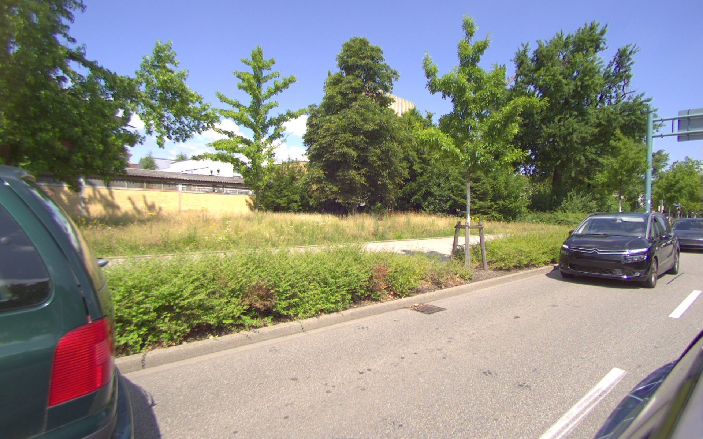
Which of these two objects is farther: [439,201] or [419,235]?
[439,201]

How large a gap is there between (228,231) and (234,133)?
6.74 meters

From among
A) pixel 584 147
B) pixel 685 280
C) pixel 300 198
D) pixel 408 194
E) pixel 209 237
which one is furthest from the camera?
pixel 584 147

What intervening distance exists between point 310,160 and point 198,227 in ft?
35.7

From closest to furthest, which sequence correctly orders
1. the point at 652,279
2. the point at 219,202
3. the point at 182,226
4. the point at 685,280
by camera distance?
the point at 652,279 → the point at 685,280 → the point at 182,226 → the point at 219,202

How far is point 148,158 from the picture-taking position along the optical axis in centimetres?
7012

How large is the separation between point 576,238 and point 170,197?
22.6 m

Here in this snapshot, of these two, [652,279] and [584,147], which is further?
[584,147]

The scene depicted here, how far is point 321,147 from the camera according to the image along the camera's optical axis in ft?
67.7

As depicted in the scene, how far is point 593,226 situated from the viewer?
1005 cm

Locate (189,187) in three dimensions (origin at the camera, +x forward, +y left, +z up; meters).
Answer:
(24.46, 10.61, 1.80)

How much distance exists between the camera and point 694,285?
311 inches

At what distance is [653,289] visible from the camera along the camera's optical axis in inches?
291

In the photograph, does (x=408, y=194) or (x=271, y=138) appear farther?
(x=408, y=194)

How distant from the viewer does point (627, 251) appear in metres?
7.64

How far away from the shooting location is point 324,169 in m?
21.8

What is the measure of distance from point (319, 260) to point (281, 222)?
7.83 metres

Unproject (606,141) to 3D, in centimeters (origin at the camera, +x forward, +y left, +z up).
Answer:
(3489, -2490, 688)

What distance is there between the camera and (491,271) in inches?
351

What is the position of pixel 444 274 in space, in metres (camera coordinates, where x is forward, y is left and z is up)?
(8.13, -2.19, -1.27)

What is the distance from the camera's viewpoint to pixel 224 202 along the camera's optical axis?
2623 cm

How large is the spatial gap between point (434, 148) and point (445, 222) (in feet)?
42.3

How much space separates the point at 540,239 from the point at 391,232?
6.40m
